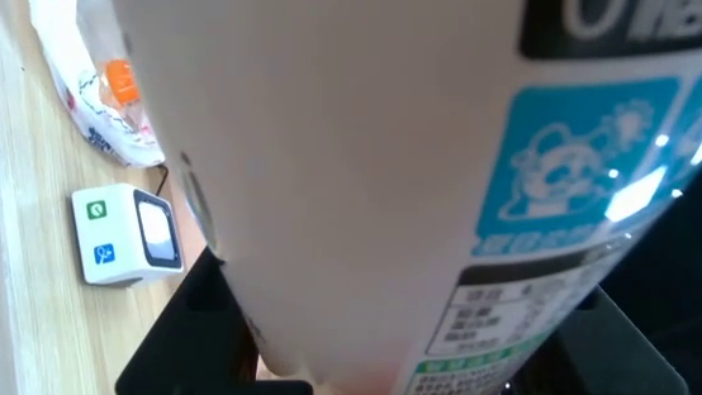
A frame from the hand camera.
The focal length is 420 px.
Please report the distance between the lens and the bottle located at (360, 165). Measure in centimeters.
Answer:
About 4.3 cm
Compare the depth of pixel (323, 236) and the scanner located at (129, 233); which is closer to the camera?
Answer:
Pixel (323, 236)
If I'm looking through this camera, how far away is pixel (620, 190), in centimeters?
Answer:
About 4.6 cm
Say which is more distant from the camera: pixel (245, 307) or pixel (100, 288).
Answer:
Pixel (100, 288)
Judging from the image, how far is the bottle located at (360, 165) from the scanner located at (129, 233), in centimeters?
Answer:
About 43.0 cm
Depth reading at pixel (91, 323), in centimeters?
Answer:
About 39.1 cm
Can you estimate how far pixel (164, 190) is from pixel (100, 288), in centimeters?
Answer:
About 36.1 cm
